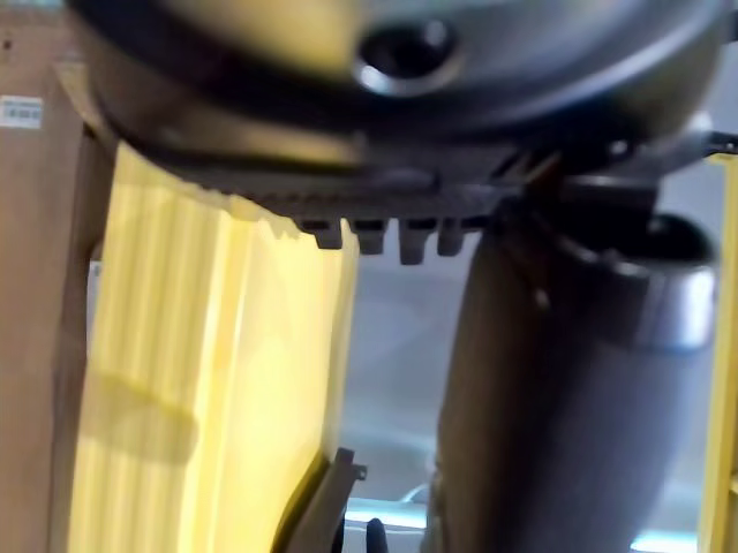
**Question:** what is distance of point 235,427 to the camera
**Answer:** It's roughly 15.1 centimetres from the lens.

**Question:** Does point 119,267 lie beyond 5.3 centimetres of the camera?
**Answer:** Yep.

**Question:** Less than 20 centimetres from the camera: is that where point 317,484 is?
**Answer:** Nope.

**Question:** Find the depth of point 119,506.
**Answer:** 13.7 centimetres, roughly.

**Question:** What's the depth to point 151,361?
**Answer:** Somewhere near 12.8 centimetres.

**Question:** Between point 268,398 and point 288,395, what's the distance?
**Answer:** The distance is about 3.4 centimetres.

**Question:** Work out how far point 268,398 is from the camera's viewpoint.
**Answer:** That's 18.0 centimetres.

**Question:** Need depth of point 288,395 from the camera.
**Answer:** 21.2 centimetres, roughly.

